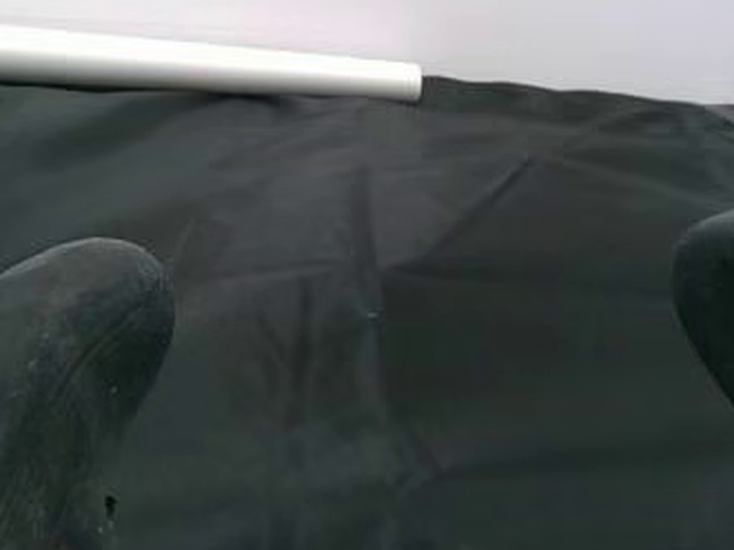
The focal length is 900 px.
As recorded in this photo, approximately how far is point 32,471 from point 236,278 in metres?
0.246

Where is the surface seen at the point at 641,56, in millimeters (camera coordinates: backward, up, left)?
(-567, 141, -177)

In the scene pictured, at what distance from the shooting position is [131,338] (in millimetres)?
89

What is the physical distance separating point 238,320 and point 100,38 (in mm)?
306

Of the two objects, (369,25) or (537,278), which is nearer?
(537,278)

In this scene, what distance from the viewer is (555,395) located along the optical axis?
0.263 m

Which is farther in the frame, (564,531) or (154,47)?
(154,47)

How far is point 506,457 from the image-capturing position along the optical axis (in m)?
0.236

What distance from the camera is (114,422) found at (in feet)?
0.279

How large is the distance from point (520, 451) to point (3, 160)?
28.5 cm

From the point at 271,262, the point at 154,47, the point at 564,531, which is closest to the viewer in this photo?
the point at 564,531

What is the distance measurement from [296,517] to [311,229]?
0.166 meters

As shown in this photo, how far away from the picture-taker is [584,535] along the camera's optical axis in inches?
8.34

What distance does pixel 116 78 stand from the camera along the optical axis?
0.516 m

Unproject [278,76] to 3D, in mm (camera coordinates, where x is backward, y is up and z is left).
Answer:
(-531, 120, 54)

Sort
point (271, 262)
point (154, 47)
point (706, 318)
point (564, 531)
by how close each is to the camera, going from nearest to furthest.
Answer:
point (706, 318) → point (564, 531) → point (271, 262) → point (154, 47)

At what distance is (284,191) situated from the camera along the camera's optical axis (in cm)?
39.6

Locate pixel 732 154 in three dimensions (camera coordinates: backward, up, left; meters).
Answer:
(-0.499, 0.068, -0.205)

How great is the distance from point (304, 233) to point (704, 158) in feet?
0.828

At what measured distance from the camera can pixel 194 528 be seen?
0.202 meters

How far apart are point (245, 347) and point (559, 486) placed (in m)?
0.100

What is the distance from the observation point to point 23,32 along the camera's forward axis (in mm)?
511

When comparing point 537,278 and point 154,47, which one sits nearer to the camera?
point 537,278
